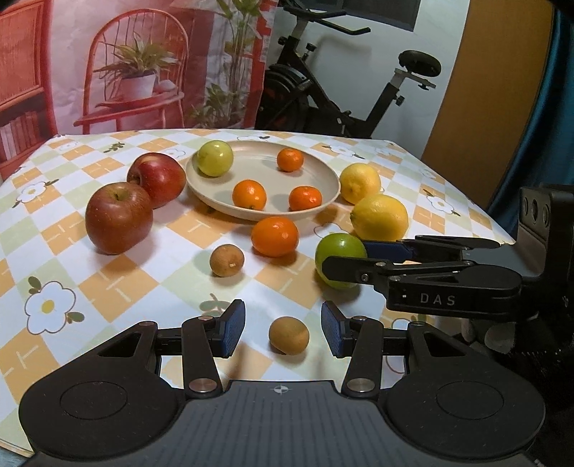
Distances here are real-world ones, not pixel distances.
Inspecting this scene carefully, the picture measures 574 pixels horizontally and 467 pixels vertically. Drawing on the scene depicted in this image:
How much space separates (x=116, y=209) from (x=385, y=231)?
255mm

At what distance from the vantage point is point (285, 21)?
1114 mm

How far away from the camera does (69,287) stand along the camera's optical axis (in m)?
0.180

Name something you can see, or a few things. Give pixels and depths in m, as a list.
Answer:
- checked tablecloth (72, 273): 0.190 m
- pale green apple (214, 158): 0.316 m
- loose mandarin (274, 236): 0.237 m
- small brown fruit (289, 335): 0.171 m
- beige plate (323, 172): 0.373 m
- exercise bike (323, 93): 1.221 m

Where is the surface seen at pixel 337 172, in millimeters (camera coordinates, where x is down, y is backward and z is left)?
(-116, -428, -93)

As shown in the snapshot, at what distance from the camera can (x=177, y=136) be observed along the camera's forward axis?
0.453 metres

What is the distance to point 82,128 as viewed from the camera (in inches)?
24.18

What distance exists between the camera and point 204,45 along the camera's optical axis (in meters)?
0.823

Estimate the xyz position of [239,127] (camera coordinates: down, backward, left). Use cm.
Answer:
(-59.8, -129.6, 21.9)

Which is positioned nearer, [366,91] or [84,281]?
[84,281]

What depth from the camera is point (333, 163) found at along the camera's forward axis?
0.455 m

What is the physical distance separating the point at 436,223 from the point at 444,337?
338 millimetres

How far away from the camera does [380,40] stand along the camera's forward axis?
110.6 cm

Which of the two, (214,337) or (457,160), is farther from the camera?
(457,160)

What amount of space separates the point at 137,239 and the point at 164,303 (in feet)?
0.214

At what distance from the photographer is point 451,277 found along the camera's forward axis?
0.444 feet

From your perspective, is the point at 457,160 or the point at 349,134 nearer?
the point at 457,160

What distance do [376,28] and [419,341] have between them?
166.3 centimetres
